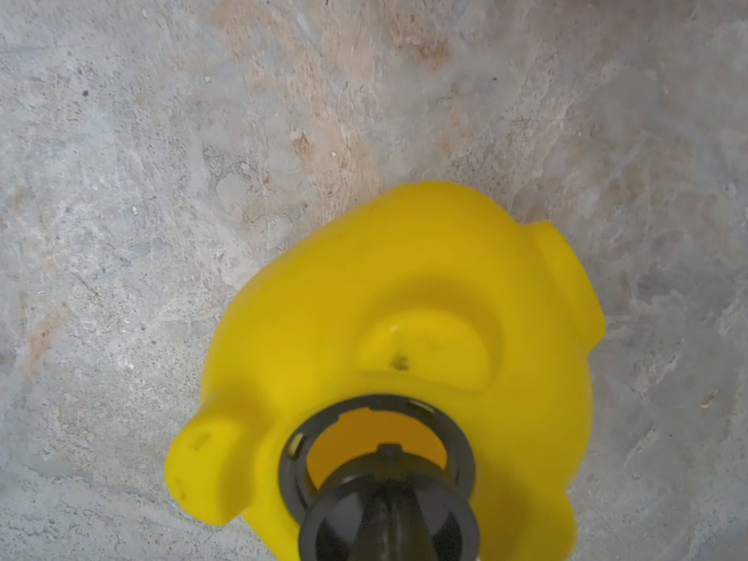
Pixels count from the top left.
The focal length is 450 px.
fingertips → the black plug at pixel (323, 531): 0.6 in.
